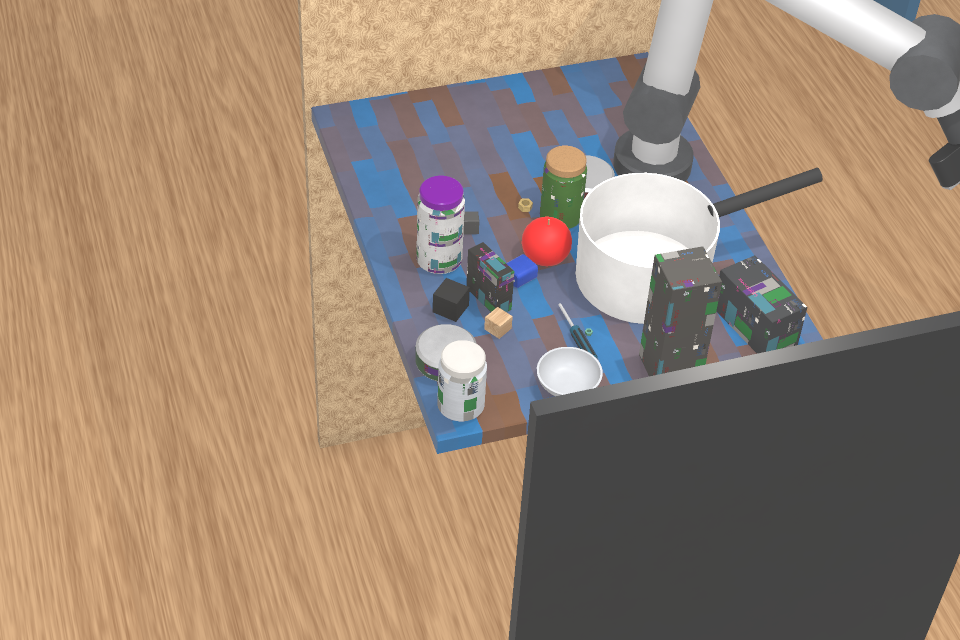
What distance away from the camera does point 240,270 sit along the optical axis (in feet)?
12.153

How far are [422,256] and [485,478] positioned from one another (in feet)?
3.121

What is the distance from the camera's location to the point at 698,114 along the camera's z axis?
4138 mm

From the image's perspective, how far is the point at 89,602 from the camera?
3.097 meters

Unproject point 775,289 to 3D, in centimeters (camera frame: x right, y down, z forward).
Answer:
(41.5, -4.3, 238.7)

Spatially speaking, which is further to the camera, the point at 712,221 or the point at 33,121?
the point at 33,121

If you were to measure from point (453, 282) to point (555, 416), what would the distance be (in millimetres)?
730

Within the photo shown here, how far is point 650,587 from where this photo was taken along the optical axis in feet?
6.611

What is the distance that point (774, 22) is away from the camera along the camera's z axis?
4.411 metres

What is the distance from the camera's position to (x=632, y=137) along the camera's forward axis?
2673mm

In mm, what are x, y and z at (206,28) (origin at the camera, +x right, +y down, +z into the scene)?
(-691, -737, 4298)

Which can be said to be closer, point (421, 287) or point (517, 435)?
point (517, 435)

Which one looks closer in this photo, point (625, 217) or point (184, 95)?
point (625, 217)

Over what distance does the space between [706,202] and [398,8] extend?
23.22 inches

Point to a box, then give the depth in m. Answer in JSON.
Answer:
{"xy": [489, 278], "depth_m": 2.403}

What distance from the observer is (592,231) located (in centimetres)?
252.6

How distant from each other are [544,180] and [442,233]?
0.194 metres

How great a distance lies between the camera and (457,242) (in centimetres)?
245.6
